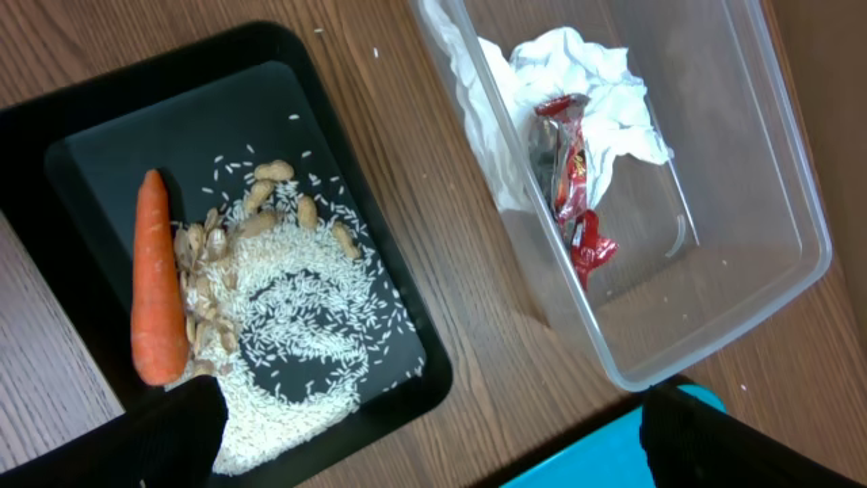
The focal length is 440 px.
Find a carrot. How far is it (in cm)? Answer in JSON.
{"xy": [157, 324], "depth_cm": 26.8}
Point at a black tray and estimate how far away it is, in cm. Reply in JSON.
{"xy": [76, 239], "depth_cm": 27.4}
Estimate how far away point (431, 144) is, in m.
0.329
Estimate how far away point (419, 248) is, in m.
0.331
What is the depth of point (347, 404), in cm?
32.1
